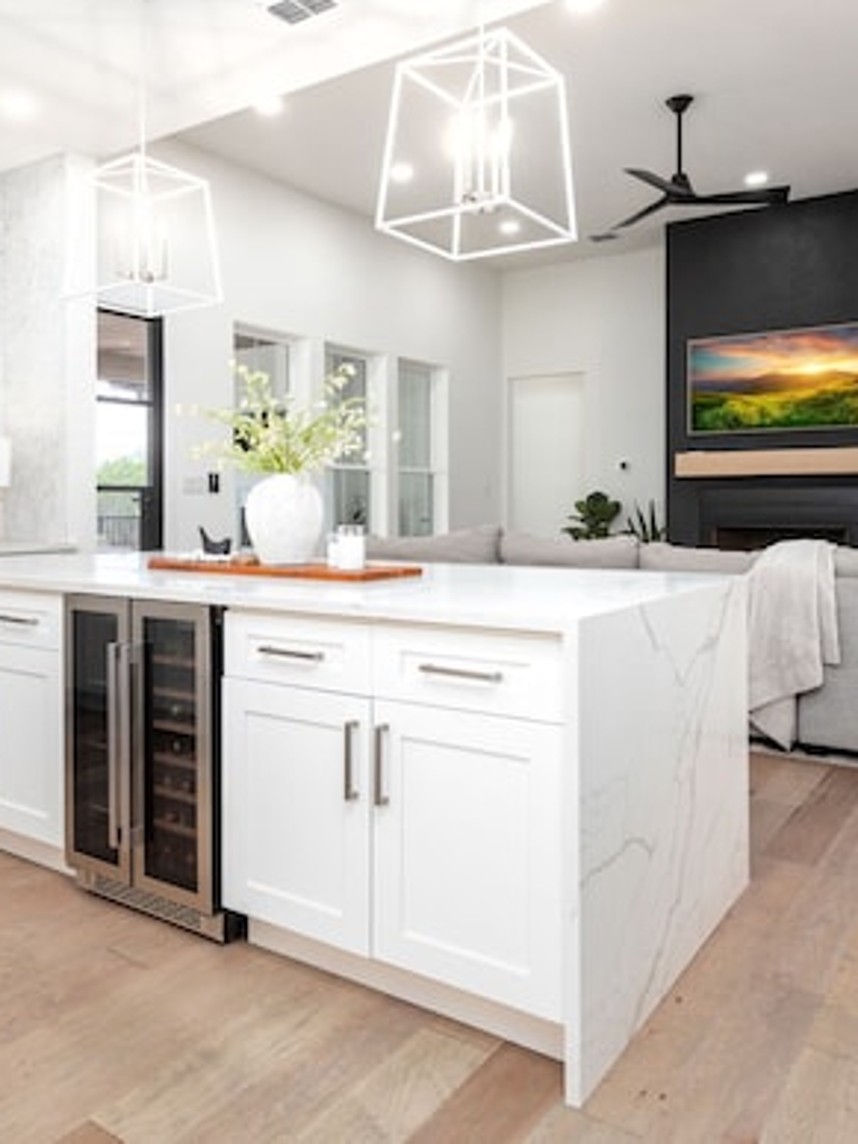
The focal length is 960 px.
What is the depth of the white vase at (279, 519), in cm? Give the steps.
Edge pixels: (284, 473), (284, 564)
Physical span ≈ 26.4 cm
Span in pixels = 564 - 473 = 91 px
Depth = focal length * physical span / span in pixels = 960 * 26.4 / 91 = 278.5 cm
